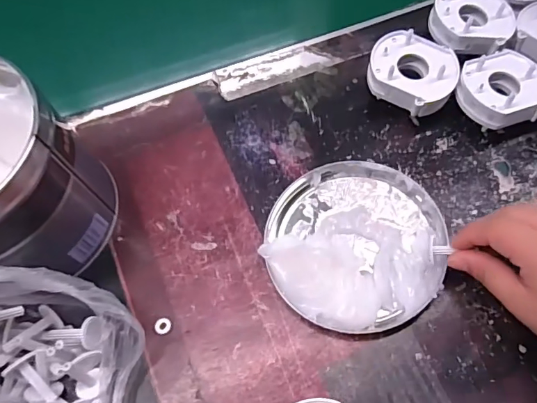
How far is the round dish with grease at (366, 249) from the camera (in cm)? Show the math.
Endpoints: (258, 251), (450, 251)
Actual size ≈ 13.7 cm
Size in the image = 450 - 258 = 192 px
Focal length ≈ 440 px
Depth = focal length × actual size / size in the image = 440 × 13.7 / 192 = 31.4 cm
